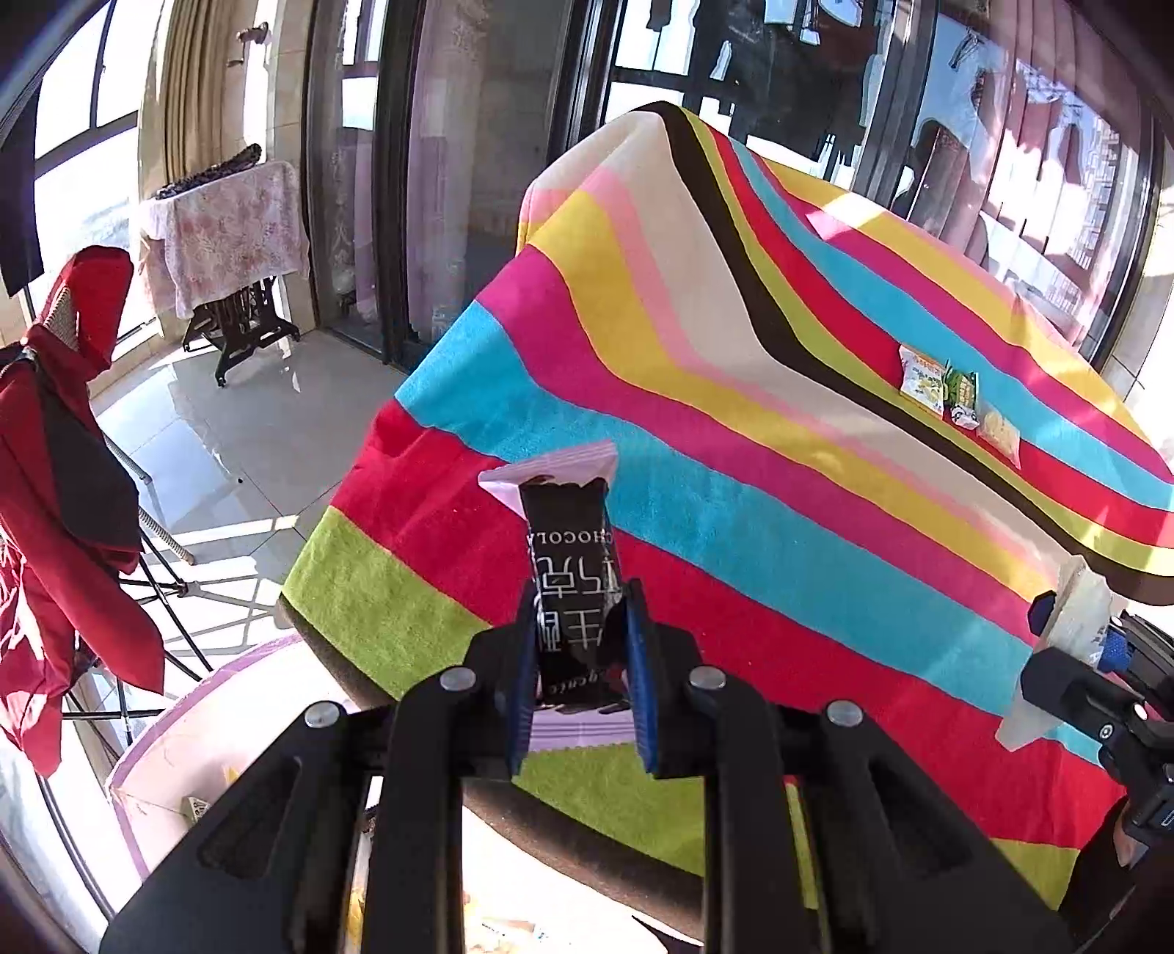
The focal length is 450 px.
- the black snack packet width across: 2.1 cm
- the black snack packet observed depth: 11.2 cm
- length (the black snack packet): 5.9 cm
